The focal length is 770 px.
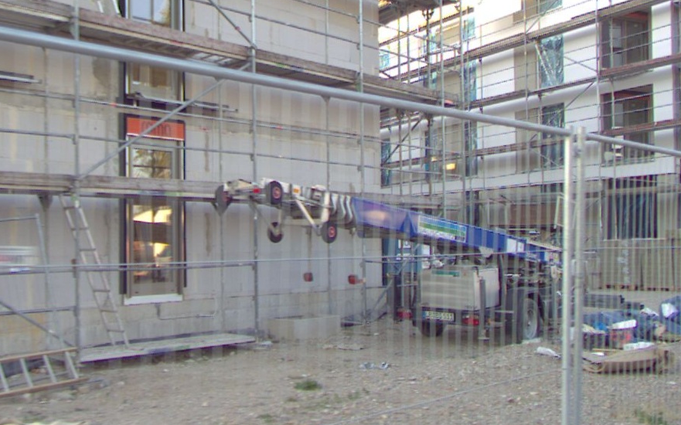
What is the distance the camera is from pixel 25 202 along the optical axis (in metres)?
9.54

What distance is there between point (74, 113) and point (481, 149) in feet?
83.2

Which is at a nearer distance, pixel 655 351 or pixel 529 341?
pixel 655 351

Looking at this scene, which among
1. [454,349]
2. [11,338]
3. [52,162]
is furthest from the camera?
[454,349]

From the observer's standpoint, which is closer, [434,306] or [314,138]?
[434,306]

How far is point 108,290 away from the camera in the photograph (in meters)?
10.5

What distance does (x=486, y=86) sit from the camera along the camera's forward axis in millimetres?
34426

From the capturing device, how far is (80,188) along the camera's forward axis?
8.84 metres

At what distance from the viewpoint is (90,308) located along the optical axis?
10.2 meters

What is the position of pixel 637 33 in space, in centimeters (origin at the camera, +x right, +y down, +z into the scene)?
(1123, -672, 3298)

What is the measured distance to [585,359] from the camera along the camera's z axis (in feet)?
29.6

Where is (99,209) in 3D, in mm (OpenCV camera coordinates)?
(-3397, -42, 10458)

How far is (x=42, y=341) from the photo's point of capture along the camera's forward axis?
9604 millimetres

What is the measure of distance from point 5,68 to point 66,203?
1.91 m

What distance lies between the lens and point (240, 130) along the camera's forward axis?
1269cm

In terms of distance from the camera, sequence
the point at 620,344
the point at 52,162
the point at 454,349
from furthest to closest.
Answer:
the point at 454,349
the point at 620,344
the point at 52,162

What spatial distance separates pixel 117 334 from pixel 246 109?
4.35 metres

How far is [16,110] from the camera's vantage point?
9.47 m

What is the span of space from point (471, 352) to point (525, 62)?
2374 cm

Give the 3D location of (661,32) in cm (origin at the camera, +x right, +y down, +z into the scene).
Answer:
(1029, -571, 2809)

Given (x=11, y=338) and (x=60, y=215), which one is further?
(x=60, y=215)

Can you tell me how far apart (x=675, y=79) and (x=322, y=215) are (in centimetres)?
2173

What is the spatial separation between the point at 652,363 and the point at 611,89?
22747 mm
